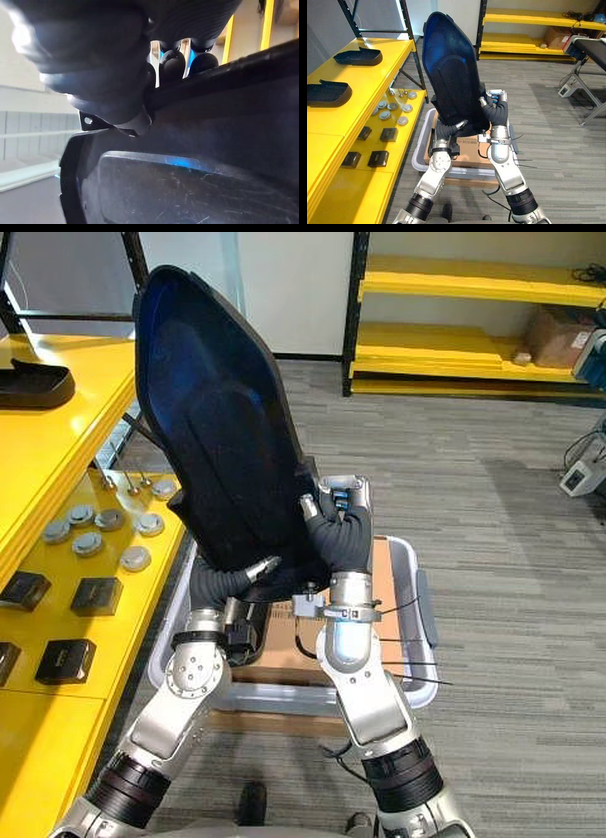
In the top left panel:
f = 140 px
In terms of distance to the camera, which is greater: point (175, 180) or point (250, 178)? point (175, 180)
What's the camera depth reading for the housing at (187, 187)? 102 mm
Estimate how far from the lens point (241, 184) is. 79 mm
